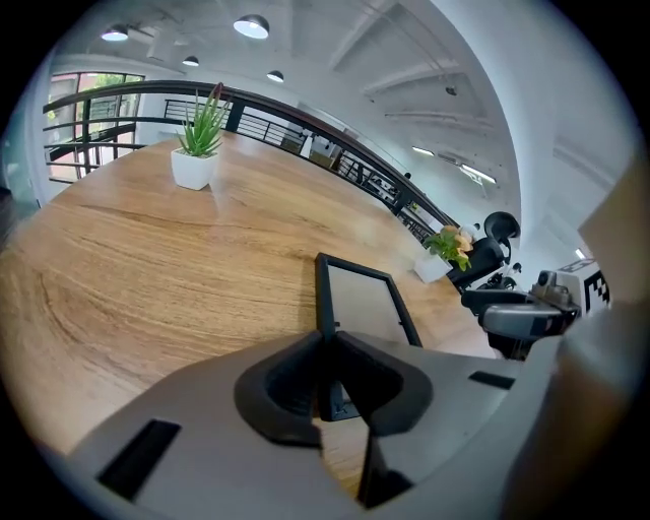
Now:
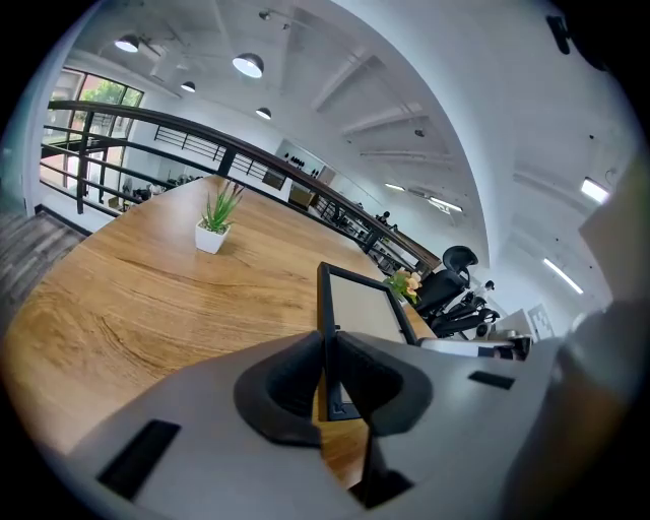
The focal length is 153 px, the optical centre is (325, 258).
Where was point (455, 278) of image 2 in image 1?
[496, 249]
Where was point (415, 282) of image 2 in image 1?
[467, 243]
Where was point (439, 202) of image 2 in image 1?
[471, 171]
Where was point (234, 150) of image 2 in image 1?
[241, 104]
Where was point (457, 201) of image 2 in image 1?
[491, 171]
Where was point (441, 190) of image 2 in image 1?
[473, 157]
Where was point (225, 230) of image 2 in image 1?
[211, 155]
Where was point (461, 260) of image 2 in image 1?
[503, 229]
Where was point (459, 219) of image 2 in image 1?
[492, 192]
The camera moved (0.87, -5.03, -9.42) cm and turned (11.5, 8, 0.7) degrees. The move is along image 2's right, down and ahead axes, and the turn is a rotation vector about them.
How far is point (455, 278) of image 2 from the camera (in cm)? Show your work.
Same point in image 1: (496, 249)
Lens distortion: too large to triangulate
Depth by eye ≈ 66.3 cm
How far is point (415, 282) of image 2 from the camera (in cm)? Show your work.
Same point in image 1: (467, 243)
Lens distortion: too large to triangulate
Depth by eye ≈ 40.5 cm
